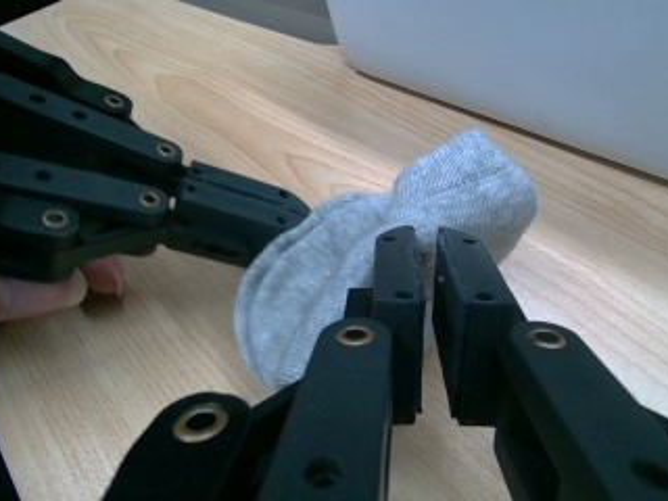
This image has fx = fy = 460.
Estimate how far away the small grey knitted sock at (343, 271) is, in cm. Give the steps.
Real span: about 8.1 cm
Endpoints: (236, 335), (518, 169)
Apparent span = sqrt((518 - 236)^2 + (335 - 169)^2) = 327 px
Depth = focal length * real span / apparent span = 460 * 8.1 / 327 = 11.4 cm
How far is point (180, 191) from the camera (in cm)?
13.1
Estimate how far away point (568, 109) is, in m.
0.169
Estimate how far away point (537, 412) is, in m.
0.061
